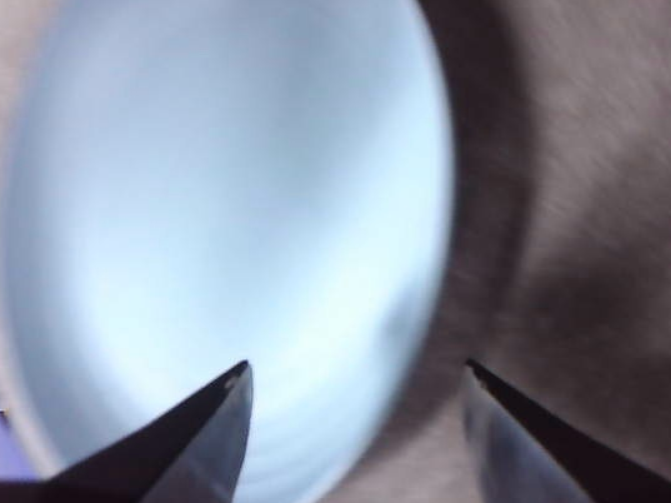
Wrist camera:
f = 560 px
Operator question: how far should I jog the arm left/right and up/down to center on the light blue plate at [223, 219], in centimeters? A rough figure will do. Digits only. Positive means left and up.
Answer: [5, 2]
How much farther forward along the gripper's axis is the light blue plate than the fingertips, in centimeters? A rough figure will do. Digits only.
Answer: 7
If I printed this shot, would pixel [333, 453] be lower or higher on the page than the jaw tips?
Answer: lower
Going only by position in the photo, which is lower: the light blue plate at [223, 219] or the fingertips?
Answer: the fingertips
